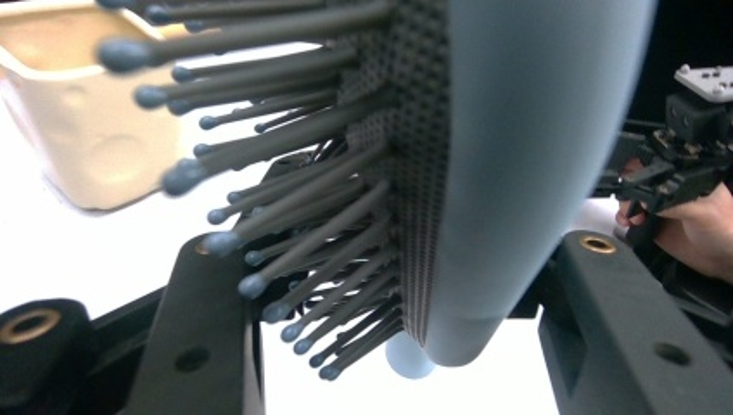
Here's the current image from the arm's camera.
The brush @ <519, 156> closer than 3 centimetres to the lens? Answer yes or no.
No
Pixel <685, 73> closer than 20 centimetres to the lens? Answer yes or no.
No
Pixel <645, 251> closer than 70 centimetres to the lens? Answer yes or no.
Yes
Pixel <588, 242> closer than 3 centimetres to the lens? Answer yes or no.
No
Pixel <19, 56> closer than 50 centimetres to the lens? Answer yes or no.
Yes
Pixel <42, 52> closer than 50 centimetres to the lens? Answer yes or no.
Yes
